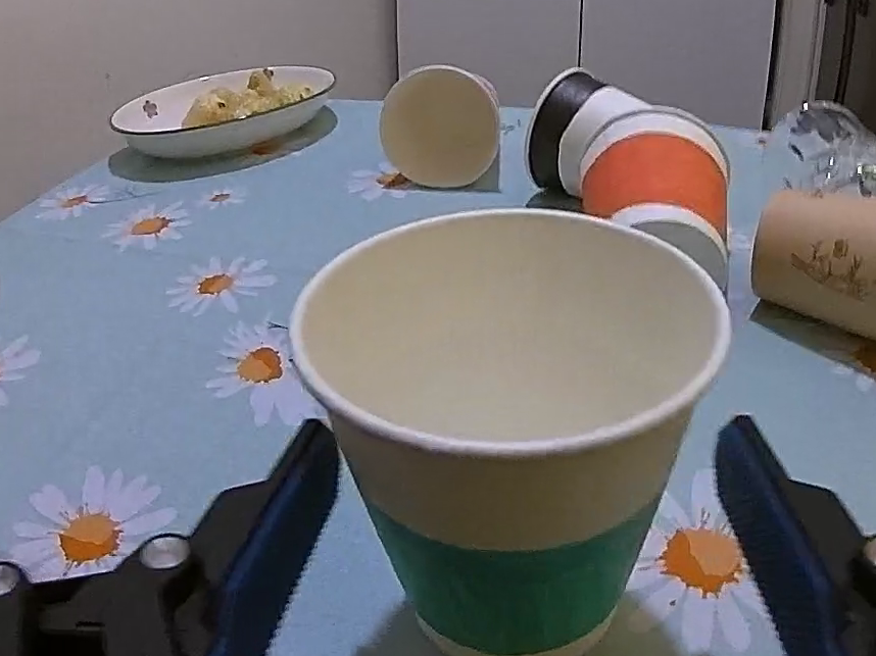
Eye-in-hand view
Prompt: Shifting the brown paper cup at (x=858, y=267) which way, left or right in the camera view, would widen the horizontal gap between it and the orange-banded cup at (x=659, y=186)?
Response: Right.

Prompt: If a box is put right beside the pink-based cup at (x=439, y=124) on its left-hand side in the picture, is it horizontally closer to the brown paper cup at (x=858, y=267) than the pink-based cup at (x=439, y=124) is?
Response: No.

Prompt: From the viewpoint of someone looking back toward the camera, is the pink-based cup at (x=439, y=124) left of the orange-banded cup at (x=659, y=186)?
Response: No.

